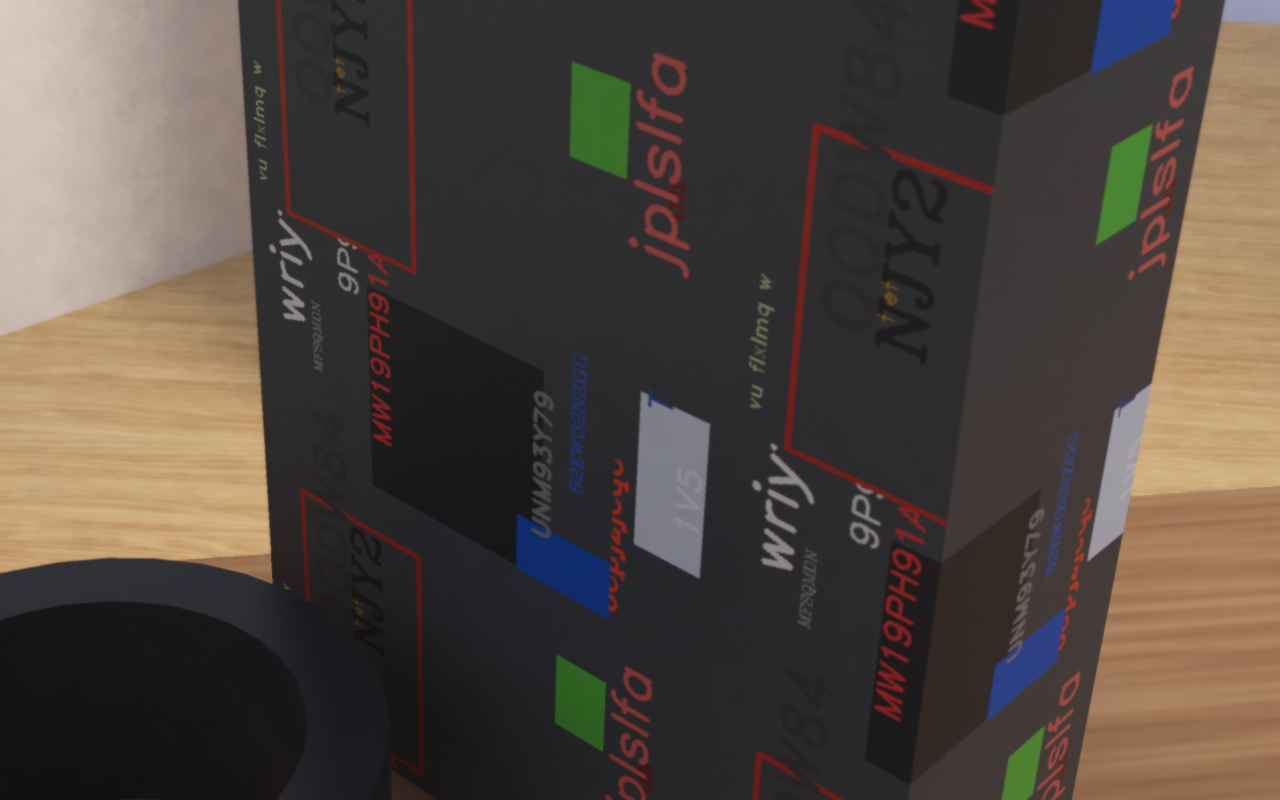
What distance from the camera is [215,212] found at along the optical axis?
367.1 cm

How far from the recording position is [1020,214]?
284mm

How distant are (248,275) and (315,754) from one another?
133.56 inches

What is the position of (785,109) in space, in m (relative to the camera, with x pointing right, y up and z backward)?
(0.020, 0.040, -0.294)

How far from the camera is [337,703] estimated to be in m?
0.369

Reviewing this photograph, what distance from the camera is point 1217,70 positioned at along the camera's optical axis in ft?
15.351

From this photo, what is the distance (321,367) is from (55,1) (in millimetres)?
3080

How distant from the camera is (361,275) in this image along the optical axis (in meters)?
0.371

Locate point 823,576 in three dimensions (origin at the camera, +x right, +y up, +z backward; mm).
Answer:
(28, -27, -323)

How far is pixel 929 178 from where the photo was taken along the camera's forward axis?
282 mm

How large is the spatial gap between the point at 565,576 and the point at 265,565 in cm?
14.0

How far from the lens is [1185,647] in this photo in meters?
0.472

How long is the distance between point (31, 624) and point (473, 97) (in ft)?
0.442

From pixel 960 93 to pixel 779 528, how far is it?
0.267ft

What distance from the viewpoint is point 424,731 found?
41.3 cm

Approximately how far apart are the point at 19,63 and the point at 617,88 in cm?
316.1

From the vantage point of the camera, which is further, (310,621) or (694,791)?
(310,621)

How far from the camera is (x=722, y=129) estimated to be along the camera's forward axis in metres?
0.303

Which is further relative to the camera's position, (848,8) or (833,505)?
(833,505)

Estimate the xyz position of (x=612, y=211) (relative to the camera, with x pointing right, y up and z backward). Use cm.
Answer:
(-0.4, 2.9, -32.4)

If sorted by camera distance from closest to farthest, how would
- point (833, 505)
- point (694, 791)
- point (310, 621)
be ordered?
point (833, 505) < point (694, 791) < point (310, 621)

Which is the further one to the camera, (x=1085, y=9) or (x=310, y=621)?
(x=310, y=621)

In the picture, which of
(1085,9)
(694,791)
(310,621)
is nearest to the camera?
(1085,9)
